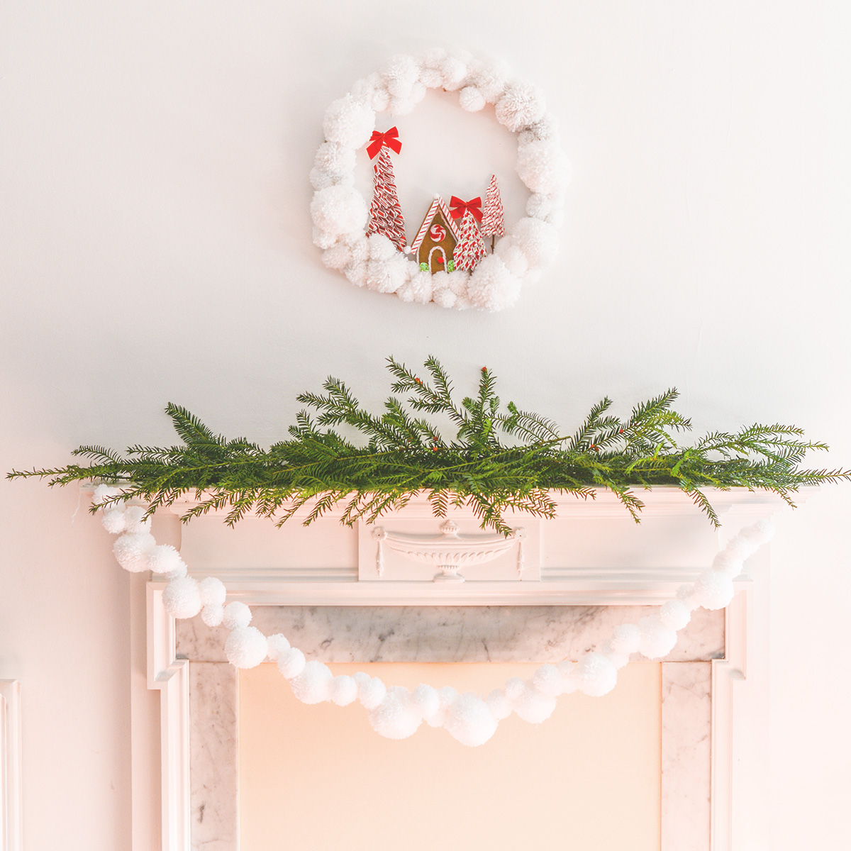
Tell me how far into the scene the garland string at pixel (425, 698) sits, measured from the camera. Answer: ~123.1 cm.
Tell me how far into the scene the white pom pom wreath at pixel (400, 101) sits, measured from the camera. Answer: ~138.9 cm.
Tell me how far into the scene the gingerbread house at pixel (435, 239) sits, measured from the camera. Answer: ~140.2 cm.
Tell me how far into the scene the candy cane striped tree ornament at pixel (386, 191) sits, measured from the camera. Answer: ~140.3 cm.
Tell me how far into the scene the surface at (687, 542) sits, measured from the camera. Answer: ~135.0 cm.
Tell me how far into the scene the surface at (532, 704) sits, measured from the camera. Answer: ~124.3 cm.
